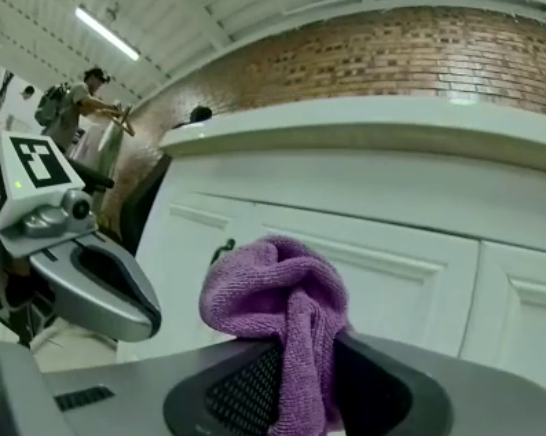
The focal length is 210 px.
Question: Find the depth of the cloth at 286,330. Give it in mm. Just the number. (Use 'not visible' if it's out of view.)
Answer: 89

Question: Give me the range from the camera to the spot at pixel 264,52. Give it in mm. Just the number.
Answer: 1529

